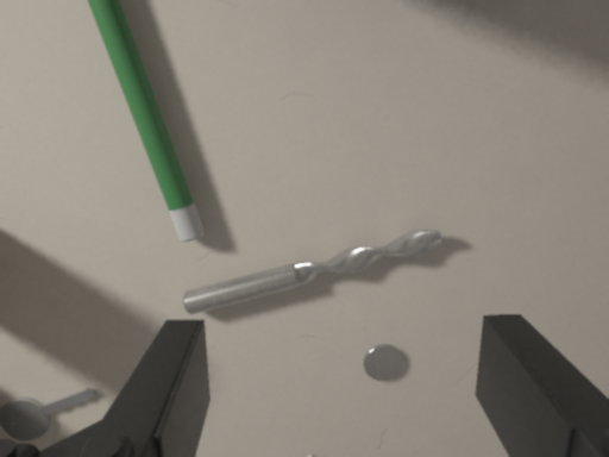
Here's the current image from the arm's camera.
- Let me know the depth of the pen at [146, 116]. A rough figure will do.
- 19 cm
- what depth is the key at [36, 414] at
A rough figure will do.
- 25 cm
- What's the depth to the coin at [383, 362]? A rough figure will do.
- 24 cm
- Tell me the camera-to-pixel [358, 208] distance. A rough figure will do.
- 22 cm
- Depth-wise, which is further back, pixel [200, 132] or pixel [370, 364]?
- pixel [370, 364]
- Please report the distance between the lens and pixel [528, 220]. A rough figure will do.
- 22 cm
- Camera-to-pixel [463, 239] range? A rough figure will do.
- 22 cm
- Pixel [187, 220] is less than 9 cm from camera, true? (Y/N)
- N
